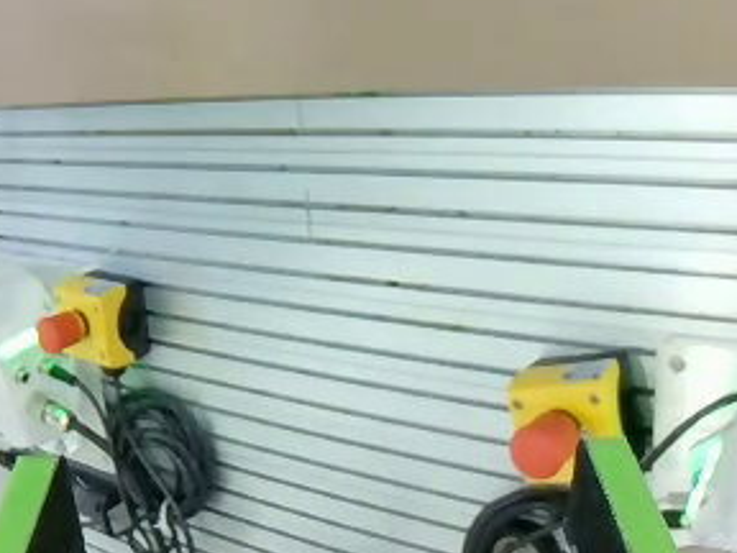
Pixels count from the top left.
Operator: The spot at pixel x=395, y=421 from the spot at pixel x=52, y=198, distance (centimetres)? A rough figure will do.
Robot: Roughly 44 centimetres.
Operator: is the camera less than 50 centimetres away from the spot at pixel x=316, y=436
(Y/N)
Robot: N.
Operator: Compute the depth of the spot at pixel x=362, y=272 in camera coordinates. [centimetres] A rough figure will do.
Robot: Approximately 75 centimetres.
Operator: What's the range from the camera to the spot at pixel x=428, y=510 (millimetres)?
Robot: It's about 784 millimetres away.
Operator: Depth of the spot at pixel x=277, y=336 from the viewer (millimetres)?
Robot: The spot at pixel x=277, y=336 sits about 818 millimetres away.
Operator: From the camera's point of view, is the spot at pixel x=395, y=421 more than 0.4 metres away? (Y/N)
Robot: Y.
